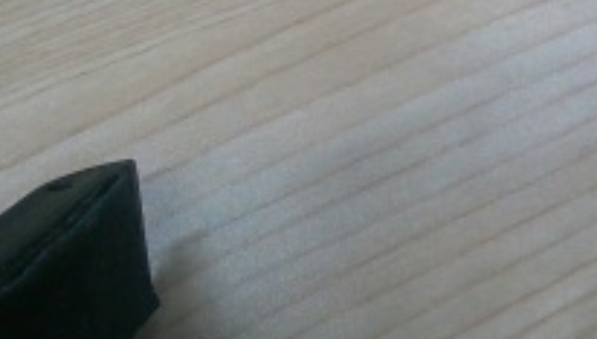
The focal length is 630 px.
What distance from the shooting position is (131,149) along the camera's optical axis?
11.6 cm

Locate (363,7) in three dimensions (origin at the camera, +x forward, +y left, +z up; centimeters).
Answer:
(12.3, -1.3, 3.2)

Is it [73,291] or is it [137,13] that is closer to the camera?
[73,291]

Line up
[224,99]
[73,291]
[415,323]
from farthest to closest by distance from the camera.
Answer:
[224,99] > [415,323] > [73,291]

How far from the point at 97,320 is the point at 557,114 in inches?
3.21

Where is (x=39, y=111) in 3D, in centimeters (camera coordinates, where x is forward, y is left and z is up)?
(12.2, 4.6, 1.1)

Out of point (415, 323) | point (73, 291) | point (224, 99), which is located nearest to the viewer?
point (73, 291)

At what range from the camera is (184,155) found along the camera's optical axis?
0.375 ft

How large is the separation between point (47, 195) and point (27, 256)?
1.5 centimetres

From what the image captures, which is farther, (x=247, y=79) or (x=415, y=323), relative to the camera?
(x=247, y=79)

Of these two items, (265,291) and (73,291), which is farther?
(265,291)

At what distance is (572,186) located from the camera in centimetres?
10.3

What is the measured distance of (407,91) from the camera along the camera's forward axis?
0.114m

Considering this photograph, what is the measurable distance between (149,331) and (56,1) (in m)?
0.070

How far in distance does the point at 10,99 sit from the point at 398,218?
7.5 cm

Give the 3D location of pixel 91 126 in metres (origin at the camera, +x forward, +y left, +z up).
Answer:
(0.119, 0.037, 0.008)

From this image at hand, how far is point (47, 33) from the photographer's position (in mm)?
129

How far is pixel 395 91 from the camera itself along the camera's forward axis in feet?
0.376

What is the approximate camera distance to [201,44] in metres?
0.124

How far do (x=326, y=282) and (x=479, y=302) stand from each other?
0.025 m

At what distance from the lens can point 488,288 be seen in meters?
0.098

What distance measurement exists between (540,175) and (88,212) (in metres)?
0.072

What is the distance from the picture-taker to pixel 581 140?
106 mm
